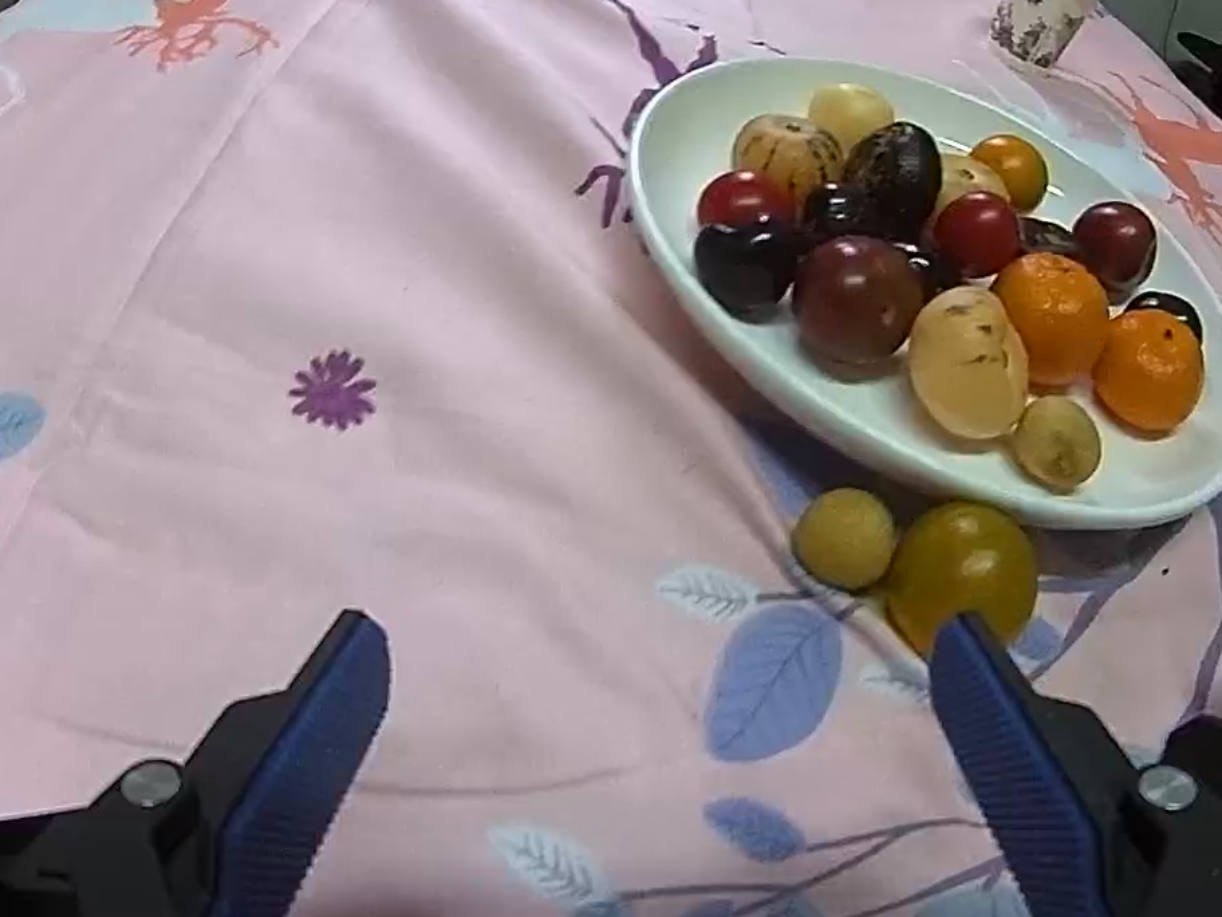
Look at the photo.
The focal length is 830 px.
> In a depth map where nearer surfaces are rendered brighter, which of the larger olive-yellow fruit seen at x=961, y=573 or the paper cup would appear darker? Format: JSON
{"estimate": "the paper cup"}
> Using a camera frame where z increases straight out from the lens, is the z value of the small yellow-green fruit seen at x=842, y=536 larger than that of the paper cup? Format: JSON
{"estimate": "no"}
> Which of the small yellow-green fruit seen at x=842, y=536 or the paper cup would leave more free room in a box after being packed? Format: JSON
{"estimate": "the small yellow-green fruit"}
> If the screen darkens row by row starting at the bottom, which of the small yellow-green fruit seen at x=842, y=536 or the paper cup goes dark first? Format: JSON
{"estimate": "the small yellow-green fruit"}
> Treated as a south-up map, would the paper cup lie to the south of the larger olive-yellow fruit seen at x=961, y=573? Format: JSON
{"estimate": "yes"}
